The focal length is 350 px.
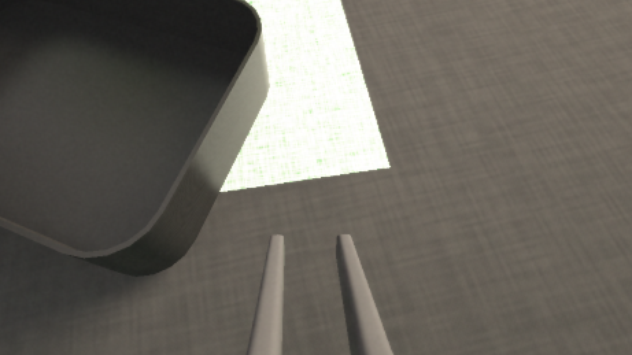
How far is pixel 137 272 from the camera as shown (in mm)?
186

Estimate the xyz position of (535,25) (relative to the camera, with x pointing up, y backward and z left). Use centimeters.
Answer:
(11.9, -28.5, -17.0)

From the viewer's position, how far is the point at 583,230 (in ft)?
0.711

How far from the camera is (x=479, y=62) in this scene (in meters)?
0.268

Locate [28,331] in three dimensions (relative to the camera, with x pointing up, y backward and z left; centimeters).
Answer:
(-8.4, -18.3, 15.8)

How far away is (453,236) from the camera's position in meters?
0.213

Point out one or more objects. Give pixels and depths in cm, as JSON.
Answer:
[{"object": "bin", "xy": [61, 99], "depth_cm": 24.1}]

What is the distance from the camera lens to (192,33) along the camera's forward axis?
26.0 centimetres

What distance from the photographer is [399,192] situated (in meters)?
0.223

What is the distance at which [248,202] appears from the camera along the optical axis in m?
0.217

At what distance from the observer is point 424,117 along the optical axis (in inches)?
9.71
